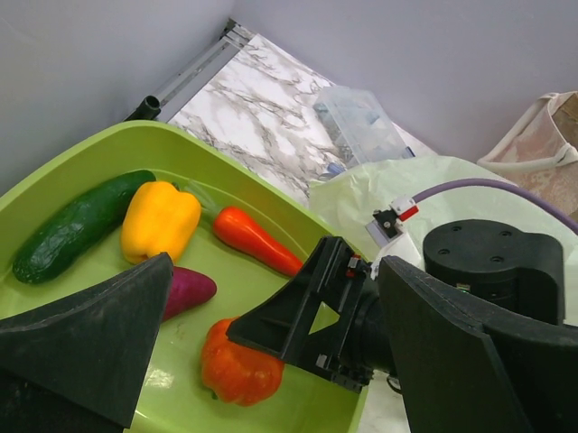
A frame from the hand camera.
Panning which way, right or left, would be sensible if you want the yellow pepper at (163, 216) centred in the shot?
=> left
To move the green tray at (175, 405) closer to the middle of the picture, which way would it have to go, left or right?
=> right
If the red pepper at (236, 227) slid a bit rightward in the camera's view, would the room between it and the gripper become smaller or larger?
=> smaller
